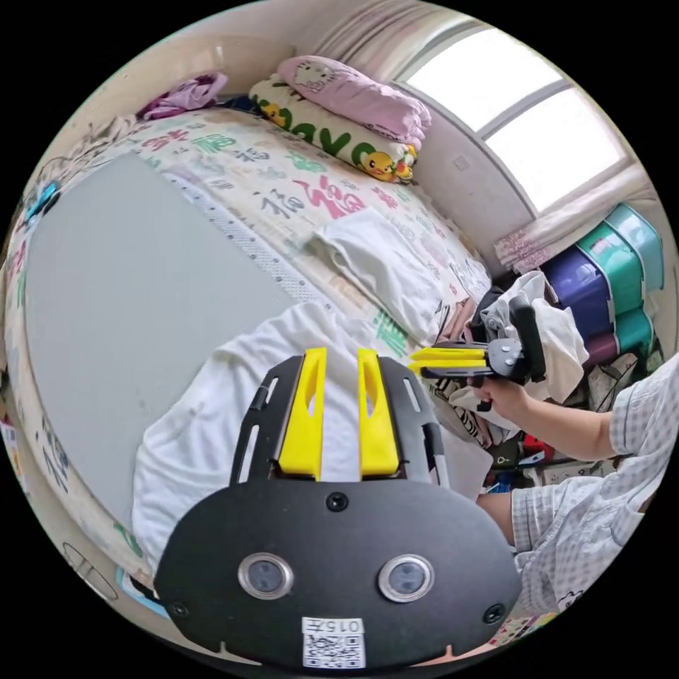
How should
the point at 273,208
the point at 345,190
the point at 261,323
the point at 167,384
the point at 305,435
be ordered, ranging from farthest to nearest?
the point at 345,190, the point at 273,208, the point at 261,323, the point at 167,384, the point at 305,435

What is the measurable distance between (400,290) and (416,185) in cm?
125.8

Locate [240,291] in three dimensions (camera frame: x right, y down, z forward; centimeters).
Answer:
(-16.7, -8.7, 29.0)

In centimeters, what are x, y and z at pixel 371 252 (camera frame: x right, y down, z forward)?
(6.3, -21.1, 41.7)

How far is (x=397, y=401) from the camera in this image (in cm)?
8.4

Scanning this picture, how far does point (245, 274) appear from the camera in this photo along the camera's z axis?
11.91 inches

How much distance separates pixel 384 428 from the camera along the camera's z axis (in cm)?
7.3

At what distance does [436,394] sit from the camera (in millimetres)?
454

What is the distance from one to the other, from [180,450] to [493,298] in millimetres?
772

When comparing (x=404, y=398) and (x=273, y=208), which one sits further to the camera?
(x=273, y=208)

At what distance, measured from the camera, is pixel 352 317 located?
389 millimetres

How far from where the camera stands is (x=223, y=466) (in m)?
0.200

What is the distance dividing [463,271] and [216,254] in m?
0.998

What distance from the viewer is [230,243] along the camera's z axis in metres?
0.306

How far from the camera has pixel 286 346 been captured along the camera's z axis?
0.299 m

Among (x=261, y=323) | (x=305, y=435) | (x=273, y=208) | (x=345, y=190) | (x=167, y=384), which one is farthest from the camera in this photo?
(x=345, y=190)

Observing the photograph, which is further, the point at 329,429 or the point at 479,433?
the point at 479,433

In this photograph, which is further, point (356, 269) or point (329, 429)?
point (356, 269)

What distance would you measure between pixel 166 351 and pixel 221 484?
0.193 m

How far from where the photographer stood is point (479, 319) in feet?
1.276

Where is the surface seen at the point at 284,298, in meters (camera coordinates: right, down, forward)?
(-0.102, -0.081, 0.326)

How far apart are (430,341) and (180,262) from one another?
554mm

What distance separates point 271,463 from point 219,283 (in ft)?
1.027
